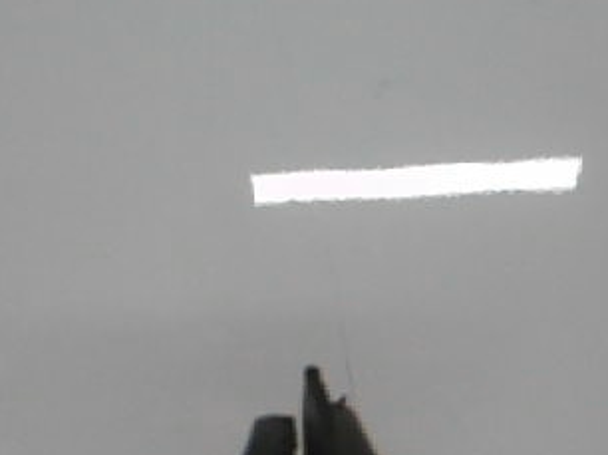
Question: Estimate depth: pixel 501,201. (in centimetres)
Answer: Looks like 31.8 cm.

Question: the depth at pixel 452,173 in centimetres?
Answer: The camera is 31.8 cm from pixel 452,173.

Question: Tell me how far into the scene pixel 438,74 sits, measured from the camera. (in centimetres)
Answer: Estimated at 31.9 cm.

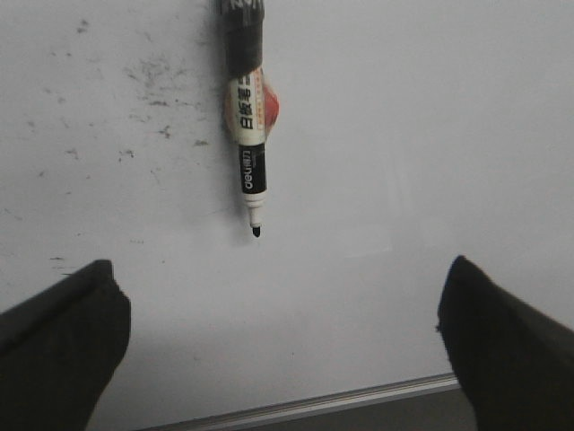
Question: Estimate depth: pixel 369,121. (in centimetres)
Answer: Looks like 25.9 cm.

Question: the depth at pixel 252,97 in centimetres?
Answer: The camera is 21.8 cm from pixel 252,97.

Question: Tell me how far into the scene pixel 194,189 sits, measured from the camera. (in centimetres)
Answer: Estimated at 25.9 cm.

